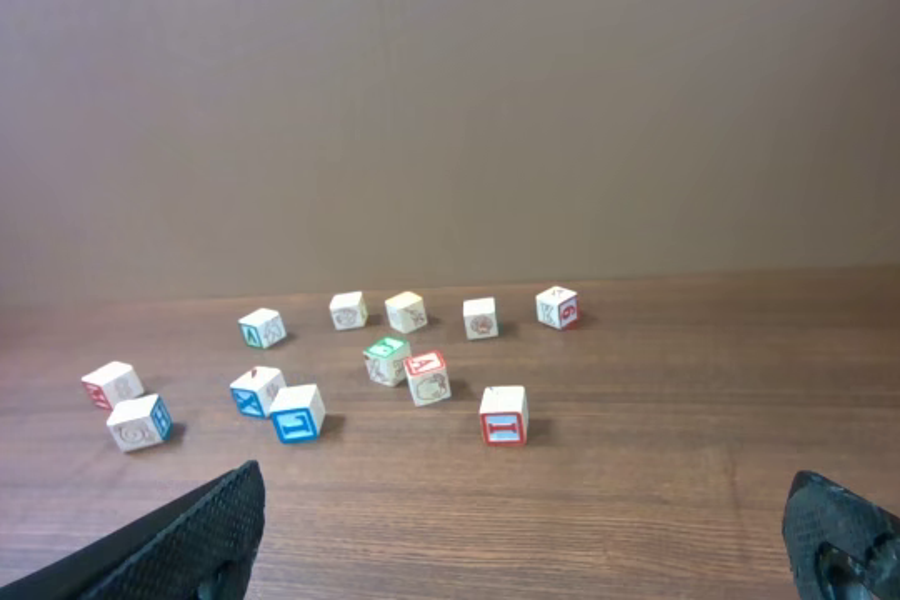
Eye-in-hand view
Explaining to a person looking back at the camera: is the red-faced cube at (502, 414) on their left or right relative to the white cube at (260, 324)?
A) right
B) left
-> B
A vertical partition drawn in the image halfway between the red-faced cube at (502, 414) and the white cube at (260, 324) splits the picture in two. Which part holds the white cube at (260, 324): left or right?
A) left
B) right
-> A
